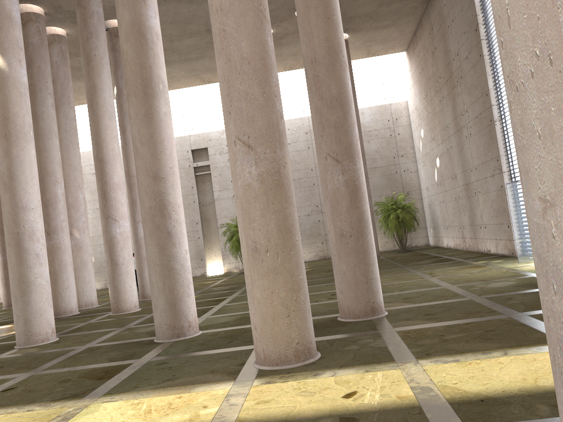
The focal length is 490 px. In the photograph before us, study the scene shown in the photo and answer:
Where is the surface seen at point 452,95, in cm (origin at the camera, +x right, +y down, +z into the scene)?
(667, -452, 1904)

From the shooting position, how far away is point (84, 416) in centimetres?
513

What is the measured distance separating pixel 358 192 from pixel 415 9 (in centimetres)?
1571

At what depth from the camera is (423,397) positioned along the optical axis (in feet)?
14.2

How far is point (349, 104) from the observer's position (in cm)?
859

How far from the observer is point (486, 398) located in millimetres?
4100

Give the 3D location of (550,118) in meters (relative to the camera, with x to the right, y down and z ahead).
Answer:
(1.15, -0.39, 2.09)

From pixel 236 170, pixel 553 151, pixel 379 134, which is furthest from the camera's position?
pixel 379 134

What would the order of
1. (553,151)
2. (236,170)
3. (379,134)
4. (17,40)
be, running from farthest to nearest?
(379,134)
(17,40)
(236,170)
(553,151)

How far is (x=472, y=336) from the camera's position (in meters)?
6.20

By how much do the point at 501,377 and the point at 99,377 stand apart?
5129mm

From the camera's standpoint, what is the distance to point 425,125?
78.7 feet

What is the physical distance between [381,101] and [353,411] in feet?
82.6

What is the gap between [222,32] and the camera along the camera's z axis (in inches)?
246

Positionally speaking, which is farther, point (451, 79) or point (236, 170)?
point (451, 79)

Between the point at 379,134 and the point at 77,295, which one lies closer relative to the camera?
the point at 77,295

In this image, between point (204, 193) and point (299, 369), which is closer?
point (299, 369)

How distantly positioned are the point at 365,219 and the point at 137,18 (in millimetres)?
5642

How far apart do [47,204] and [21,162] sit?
18.9 ft

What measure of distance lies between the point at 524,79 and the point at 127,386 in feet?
18.6

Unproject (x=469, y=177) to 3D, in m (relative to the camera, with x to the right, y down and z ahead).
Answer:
(7.08, -1.27, 18.33)

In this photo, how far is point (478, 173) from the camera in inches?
683

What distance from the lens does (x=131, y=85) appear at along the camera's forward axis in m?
9.12
